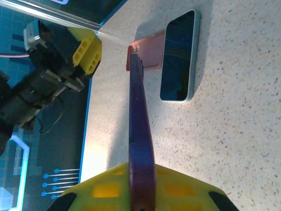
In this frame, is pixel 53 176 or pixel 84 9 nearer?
pixel 84 9

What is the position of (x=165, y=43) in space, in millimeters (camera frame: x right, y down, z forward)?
(47, -116, 338)

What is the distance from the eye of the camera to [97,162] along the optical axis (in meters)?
0.60

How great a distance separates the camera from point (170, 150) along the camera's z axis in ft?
1.02

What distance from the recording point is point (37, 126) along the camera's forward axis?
726 mm

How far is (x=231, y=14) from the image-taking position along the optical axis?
0.788 feet

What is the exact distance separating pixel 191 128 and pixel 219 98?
0.06 m

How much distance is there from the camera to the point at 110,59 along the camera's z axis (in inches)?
23.59

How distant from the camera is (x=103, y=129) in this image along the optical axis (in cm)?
58.5

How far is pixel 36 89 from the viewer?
281 millimetres

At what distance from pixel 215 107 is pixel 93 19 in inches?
27.87

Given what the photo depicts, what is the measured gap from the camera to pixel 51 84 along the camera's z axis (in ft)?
0.93

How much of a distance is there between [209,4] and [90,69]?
0.719ft

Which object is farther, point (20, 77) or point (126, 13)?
point (20, 77)

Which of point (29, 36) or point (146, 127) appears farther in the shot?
point (29, 36)

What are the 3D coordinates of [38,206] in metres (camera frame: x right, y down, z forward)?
(-0.420, 0.417, 0.733)

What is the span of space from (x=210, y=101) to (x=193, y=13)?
0.14 metres
